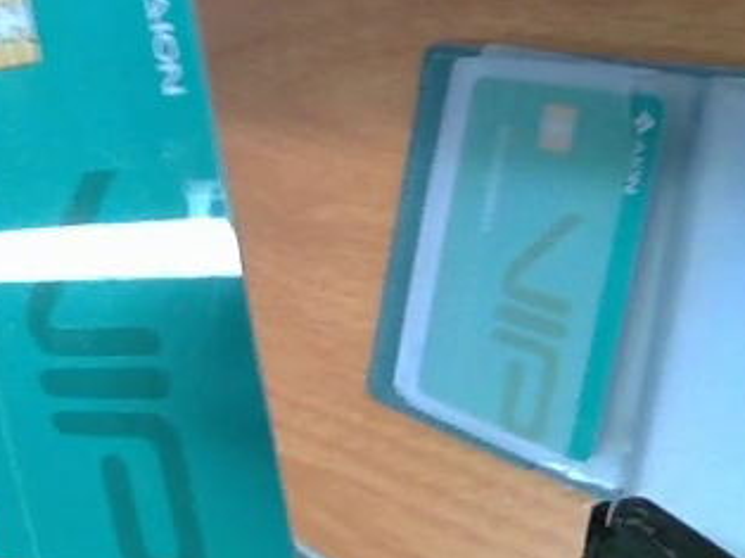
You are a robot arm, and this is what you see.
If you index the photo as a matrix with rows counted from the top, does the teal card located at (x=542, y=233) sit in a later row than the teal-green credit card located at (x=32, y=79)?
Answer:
yes
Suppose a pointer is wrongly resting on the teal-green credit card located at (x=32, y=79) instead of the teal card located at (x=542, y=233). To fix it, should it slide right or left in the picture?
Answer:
right
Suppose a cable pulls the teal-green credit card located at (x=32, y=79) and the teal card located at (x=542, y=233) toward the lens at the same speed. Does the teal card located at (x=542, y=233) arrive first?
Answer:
no
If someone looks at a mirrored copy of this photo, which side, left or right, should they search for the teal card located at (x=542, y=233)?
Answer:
left
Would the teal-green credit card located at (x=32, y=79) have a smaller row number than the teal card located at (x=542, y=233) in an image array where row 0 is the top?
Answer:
yes
